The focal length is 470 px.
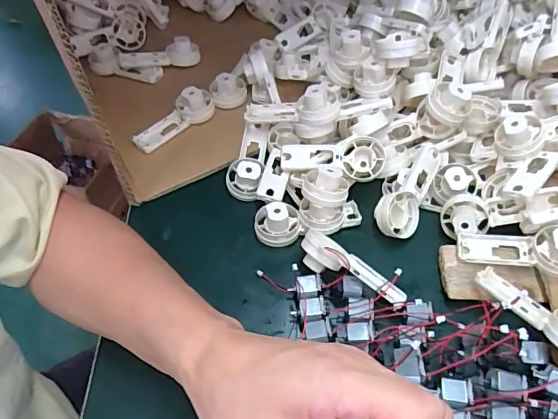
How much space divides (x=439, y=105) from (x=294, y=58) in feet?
0.55

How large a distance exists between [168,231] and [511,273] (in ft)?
0.96

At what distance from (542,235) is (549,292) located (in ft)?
0.15

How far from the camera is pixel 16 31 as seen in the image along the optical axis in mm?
2367

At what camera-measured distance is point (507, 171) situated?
0.41 meters

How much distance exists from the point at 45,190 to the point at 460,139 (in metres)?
0.35

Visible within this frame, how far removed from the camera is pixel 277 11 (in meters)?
0.61

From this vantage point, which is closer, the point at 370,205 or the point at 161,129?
the point at 370,205

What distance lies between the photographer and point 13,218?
1.002ft

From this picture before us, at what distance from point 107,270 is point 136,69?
0.32m

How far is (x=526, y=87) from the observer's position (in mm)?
463

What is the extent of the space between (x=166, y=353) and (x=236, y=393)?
59 mm

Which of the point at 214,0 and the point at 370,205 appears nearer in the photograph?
the point at 370,205

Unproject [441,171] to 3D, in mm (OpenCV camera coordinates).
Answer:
(148, -35, 425)

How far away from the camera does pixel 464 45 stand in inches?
17.92

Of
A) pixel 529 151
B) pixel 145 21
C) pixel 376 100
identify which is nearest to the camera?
pixel 529 151

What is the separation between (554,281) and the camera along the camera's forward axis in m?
0.36

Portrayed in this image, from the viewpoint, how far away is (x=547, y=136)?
394 mm

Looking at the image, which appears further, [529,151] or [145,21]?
[145,21]

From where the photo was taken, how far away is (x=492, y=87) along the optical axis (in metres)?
0.44

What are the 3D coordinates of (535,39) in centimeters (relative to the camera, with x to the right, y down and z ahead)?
(24.3, -16.0, 44.0)

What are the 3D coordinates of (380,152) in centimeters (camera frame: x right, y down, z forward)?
(9.1, -5.1, 42.2)

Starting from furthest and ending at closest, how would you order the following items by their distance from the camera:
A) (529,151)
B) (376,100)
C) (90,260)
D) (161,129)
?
(161,129), (376,100), (529,151), (90,260)
